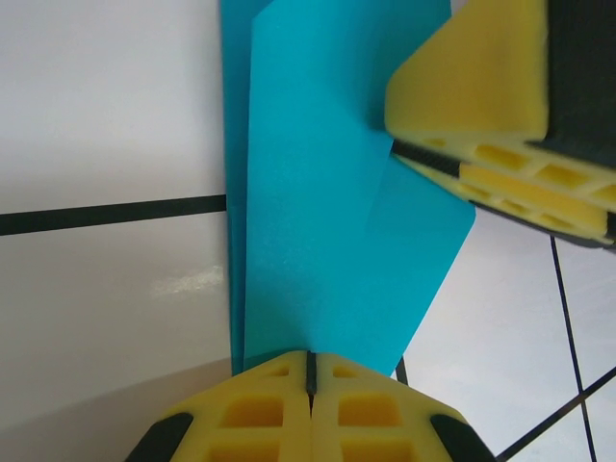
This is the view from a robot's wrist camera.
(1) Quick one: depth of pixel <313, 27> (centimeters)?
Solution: 11.2cm.
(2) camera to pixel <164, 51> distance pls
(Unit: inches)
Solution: 3.5in.
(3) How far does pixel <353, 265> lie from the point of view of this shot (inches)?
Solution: 4.3in.
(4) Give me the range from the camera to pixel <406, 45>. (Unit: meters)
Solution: 0.131m.
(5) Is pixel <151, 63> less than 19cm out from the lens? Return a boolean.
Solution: True
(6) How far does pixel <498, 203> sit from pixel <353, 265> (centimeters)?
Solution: 4.8cm.
